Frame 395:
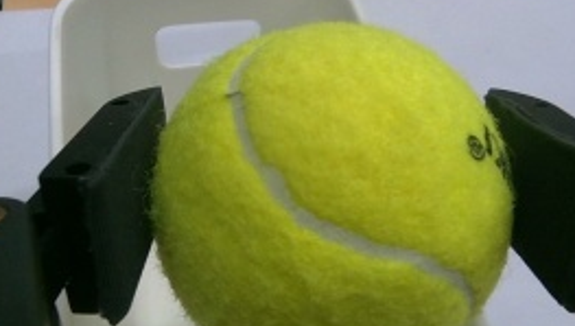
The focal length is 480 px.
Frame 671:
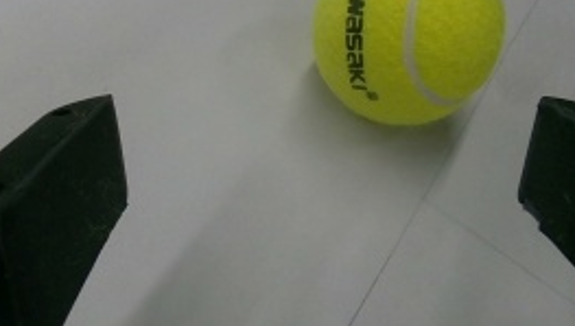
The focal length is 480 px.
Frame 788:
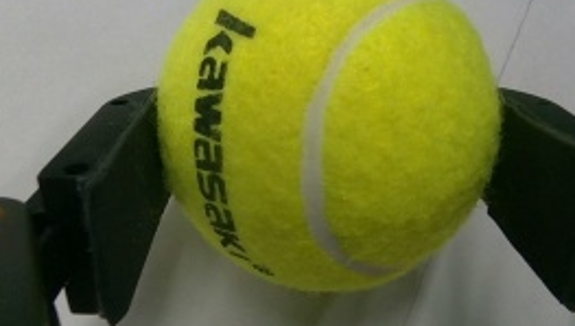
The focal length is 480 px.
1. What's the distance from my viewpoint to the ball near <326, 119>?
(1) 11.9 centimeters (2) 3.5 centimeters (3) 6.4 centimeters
3
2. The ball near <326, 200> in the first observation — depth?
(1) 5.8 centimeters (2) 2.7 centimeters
1
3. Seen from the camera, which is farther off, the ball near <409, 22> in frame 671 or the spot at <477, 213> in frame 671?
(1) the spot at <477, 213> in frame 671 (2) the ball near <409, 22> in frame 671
1
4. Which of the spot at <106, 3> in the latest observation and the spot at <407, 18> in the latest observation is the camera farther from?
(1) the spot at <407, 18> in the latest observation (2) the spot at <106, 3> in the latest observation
2
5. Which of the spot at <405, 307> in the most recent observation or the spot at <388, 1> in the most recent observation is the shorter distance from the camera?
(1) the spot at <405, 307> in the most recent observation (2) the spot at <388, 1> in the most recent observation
2
